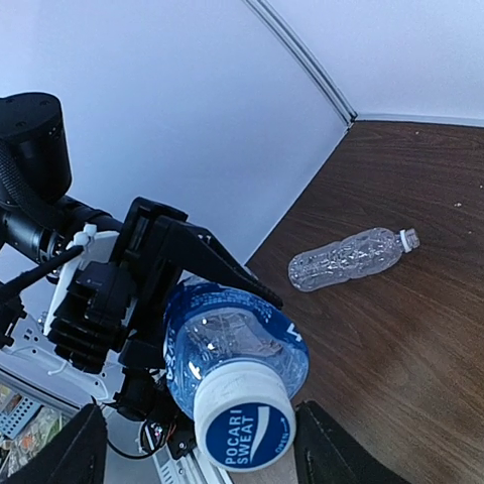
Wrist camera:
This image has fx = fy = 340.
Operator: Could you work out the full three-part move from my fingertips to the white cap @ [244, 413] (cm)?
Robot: right by 1.2cm, up by 1.0cm, back by 0.4cm
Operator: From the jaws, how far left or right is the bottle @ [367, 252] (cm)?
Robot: right by 24.0cm
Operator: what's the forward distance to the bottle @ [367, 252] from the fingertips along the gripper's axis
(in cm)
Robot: 33.4cm
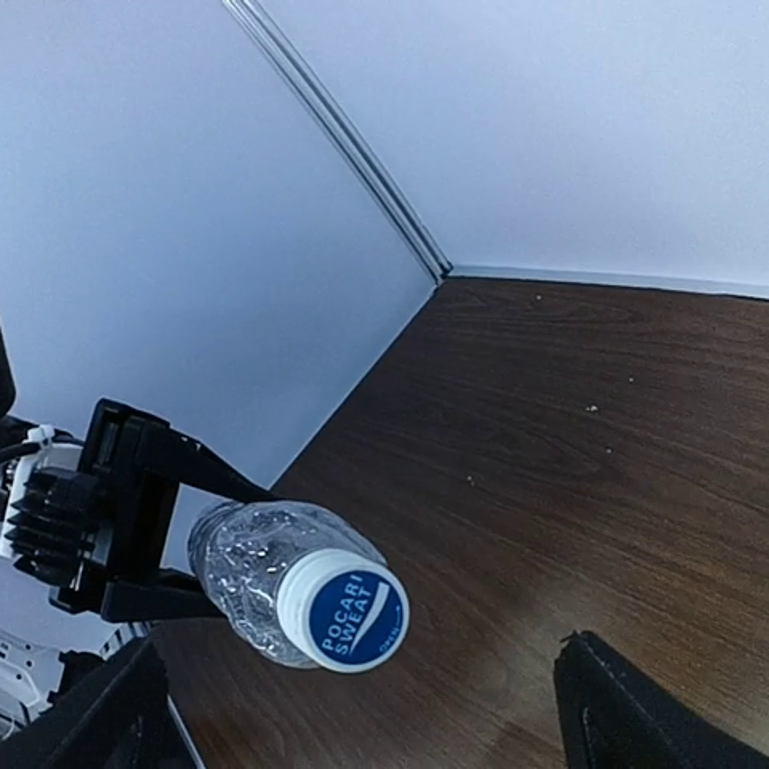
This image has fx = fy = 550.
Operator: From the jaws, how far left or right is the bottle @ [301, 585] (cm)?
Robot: left by 1.4cm
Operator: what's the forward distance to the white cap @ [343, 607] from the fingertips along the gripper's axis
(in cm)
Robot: 2.4cm
